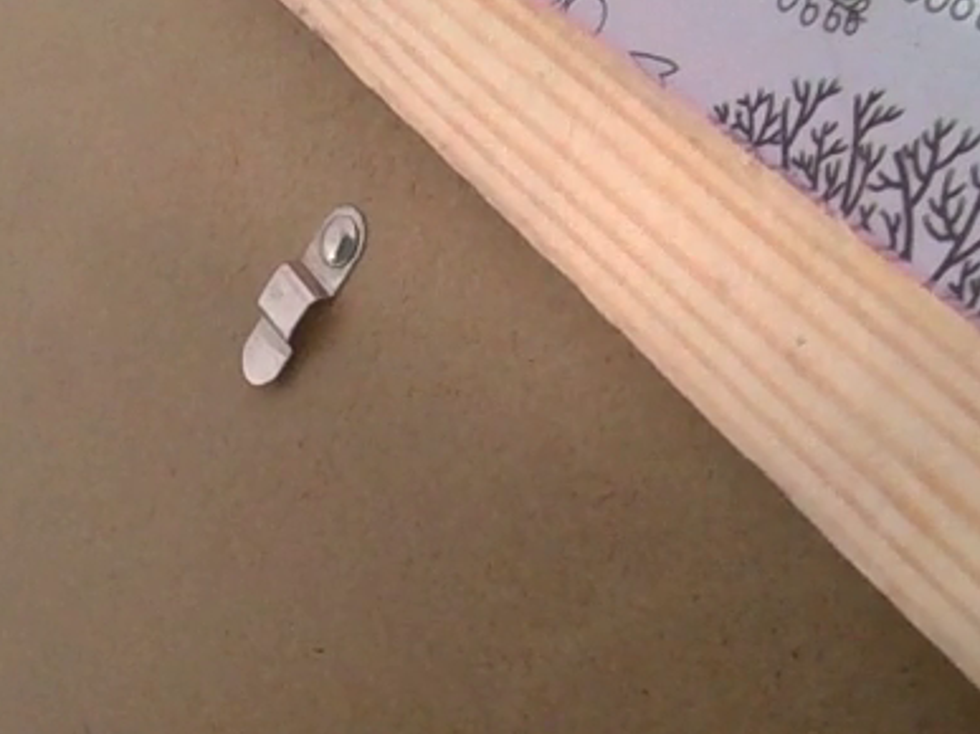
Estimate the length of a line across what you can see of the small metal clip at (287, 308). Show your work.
Real size ≈ 2.4 cm
Endpoints: (244, 371), (357, 209)
Apparent size = √((357 − 244)² + (371 − 209)²) = 198 px
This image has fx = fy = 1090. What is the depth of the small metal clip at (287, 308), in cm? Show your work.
Depth = focal length × real size / apparent size = 1090 × 2.4 / 198 = 13.2 cm
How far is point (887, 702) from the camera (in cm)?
7.5
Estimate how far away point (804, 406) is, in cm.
7.2
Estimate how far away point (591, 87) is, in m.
0.088
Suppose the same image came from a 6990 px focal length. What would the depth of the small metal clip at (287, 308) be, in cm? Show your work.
Depth = focal length × real size / apparent size = 6990 × 2.4 / 198 = 84.7 cm
